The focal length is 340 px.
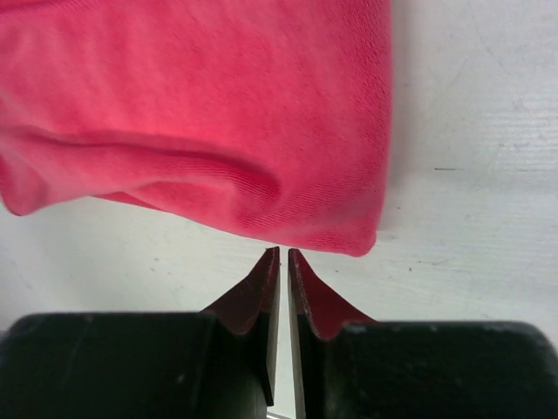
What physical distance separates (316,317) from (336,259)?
0.146 meters

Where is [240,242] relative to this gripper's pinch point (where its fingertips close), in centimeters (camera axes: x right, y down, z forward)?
(-3.1, 0.1, 9.3)

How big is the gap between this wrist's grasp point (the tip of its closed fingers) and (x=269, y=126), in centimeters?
6.8

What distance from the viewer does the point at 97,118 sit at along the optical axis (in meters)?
0.208

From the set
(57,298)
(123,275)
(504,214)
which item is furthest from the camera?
(57,298)

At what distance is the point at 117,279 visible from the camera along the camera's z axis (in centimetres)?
32.4

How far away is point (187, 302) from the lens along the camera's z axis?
302mm

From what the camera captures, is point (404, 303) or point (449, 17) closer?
point (449, 17)

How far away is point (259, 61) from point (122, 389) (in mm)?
157

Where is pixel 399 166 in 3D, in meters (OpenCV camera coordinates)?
(0.058, -0.025, 0.175)

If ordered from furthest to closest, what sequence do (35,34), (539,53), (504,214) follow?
(35,34), (504,214), (539,53)

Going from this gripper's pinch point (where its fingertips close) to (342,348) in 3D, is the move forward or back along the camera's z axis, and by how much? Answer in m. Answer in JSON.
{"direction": "back", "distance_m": 0.117}

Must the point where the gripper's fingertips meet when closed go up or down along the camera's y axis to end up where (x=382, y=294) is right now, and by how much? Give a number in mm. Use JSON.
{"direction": "down", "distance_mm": 34}

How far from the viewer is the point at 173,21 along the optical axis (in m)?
0.165

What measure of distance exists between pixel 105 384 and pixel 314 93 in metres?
0.150

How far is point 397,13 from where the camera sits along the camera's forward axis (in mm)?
143

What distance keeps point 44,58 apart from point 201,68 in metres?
0.107

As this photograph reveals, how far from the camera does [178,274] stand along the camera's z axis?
28.6 cm

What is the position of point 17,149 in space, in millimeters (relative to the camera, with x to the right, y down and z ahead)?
(-182, -44, 229)

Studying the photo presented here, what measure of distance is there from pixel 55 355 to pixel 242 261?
0.723ft

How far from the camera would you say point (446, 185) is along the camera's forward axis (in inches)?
6.77

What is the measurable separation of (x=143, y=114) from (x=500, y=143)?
186 mm

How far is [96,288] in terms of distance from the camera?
34.7 cm

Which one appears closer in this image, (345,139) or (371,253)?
(345,139)

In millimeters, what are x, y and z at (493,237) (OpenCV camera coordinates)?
(108, 12, 177)

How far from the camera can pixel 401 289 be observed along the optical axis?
0.703 feet

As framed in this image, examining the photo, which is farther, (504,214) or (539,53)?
(504,214)
